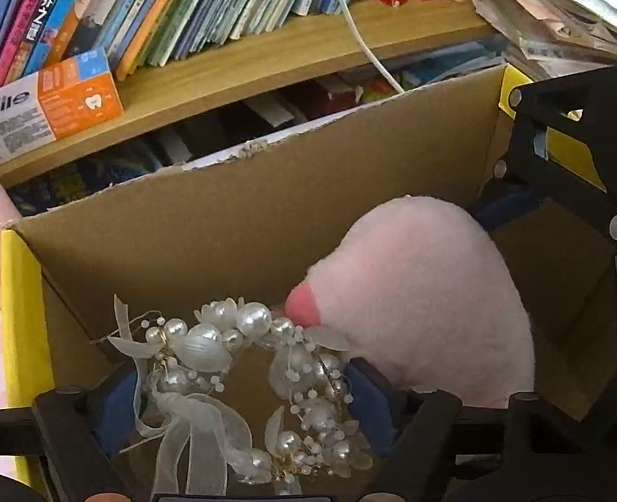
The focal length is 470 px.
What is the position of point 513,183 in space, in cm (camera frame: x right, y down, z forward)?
(7.6, -2.5, 16.1)

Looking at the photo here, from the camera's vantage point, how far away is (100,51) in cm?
32.1

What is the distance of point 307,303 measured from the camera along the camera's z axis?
0.16 metres

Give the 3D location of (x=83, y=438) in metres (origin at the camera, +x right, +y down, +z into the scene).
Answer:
(-0.040, 0.034, 0.073)

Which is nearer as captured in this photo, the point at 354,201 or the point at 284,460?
the point at 284,460

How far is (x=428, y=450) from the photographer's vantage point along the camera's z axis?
0.08 metres

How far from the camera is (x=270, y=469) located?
0.13 metres

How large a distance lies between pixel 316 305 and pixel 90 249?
92mm

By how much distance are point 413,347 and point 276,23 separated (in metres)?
0.34

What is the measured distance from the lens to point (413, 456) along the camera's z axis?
75 mm

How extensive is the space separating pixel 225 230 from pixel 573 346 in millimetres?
194

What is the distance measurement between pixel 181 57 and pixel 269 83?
0.278 ft

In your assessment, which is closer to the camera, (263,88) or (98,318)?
(98,318)

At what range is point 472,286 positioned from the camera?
158 millimetres

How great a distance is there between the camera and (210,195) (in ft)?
0.60

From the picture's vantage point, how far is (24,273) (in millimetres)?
148

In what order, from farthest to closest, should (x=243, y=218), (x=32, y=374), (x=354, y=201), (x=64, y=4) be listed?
1. (x=64, y=4)
2. (x=354, y=201)
3. (x=243, y=218)
4. (x=32, y=374)

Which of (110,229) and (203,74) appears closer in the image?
(110,229)

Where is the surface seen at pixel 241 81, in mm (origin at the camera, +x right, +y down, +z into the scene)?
(-50, -133, 349)

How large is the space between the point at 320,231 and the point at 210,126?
310mm

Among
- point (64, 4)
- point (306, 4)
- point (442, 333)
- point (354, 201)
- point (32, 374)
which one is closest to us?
point (32, 374)

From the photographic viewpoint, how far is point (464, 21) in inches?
16.23

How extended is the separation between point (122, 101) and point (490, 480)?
1.185ft
